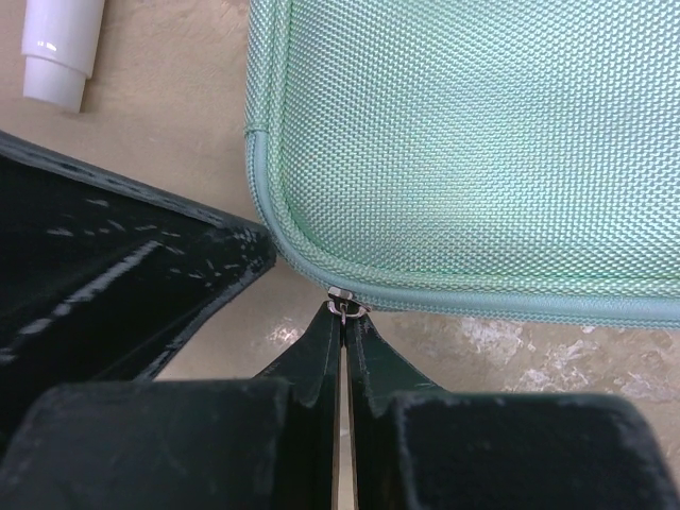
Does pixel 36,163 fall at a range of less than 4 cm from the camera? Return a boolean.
False

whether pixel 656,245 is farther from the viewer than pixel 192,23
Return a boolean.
False

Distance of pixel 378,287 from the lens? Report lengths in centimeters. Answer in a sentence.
Looking through the camera, pixel 378,287 is about 11.6 cm away.

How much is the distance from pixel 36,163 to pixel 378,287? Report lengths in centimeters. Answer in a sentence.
The distance from pixel 36,163 to pixel 378,287 is 8.0 cm.

